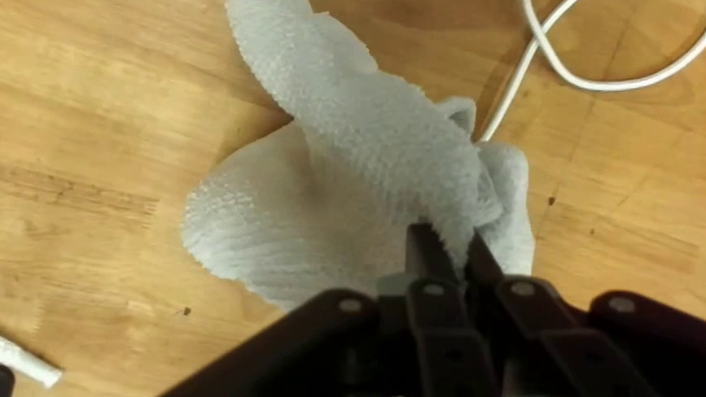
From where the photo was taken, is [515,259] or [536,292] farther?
[515,259]

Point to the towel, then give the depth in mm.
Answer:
(367, 123), 181 mm

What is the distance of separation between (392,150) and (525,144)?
268 millimetres

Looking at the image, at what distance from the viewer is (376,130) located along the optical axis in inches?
7.03

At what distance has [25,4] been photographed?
34.1 cm

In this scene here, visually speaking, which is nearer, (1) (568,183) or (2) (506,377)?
(2) (506,377)

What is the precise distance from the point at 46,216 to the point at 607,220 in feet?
1.28

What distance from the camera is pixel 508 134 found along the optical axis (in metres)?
0.41

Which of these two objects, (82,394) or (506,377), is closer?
(506,377)

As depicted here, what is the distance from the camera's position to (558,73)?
16.02 inches

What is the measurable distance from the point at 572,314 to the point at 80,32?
0.33 m

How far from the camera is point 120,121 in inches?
14.50

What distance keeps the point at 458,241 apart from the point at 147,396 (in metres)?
0.34

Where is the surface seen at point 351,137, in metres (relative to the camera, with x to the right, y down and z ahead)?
(-0.001, -0.019, 0.181)

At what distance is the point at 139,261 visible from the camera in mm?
395

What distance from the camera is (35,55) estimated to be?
1.146ft

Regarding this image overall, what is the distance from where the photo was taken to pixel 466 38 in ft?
1.28

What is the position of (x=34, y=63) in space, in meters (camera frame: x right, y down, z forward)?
(-0.191, -0.081, 0.350)
